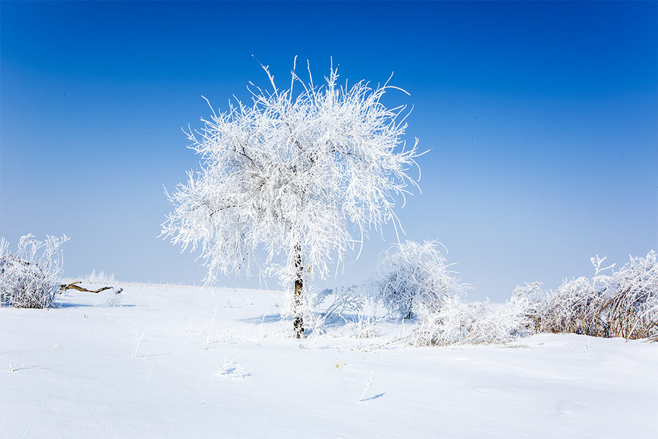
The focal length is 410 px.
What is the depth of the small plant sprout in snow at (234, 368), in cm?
360.5
